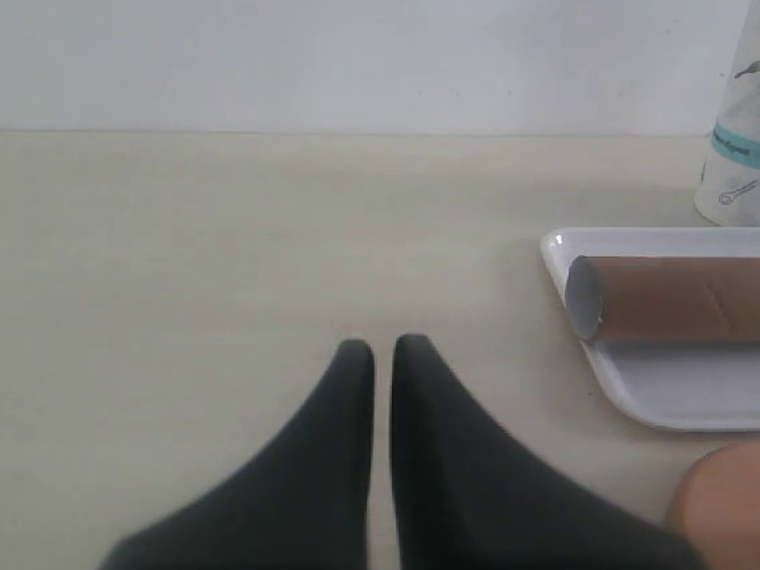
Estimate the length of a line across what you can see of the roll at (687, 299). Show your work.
Actual size: about 5.0 cm
Edge pixels: (687, 258), (687, 340)
Size in pixels = 340 - 258 = 82 px
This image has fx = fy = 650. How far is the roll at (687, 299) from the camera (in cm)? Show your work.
Distance = focal length * actual size / size in pixels = 650 * 5.0 / 82 = 39.6 cm
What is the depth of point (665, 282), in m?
0.381
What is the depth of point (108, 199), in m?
0.561
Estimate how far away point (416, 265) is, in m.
0.483
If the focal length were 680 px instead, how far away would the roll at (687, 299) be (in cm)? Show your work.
Distance = focal length * actual size / size in pixels = 680 * 5.0 / 82 = 41.5 cm
